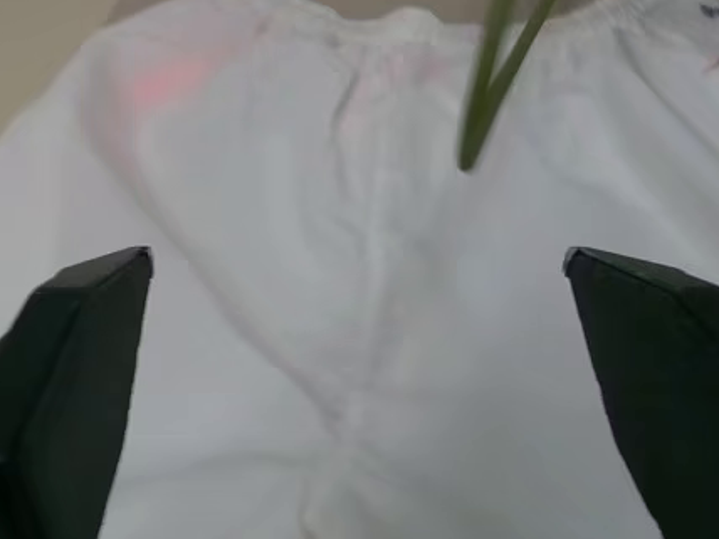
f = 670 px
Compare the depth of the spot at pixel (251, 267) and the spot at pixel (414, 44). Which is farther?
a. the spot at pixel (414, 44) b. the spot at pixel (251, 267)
a. the spot at pixel (414, 44)
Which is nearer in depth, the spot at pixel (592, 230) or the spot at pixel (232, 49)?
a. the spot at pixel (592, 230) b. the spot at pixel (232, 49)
a. the spot at pixel (592, 230)
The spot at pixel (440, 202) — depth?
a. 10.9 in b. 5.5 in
a. 10.9 in
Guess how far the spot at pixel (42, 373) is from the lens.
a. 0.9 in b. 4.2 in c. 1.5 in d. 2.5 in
d. 2.5 in
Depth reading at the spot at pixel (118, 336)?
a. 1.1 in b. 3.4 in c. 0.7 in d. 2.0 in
b. 3.4 in
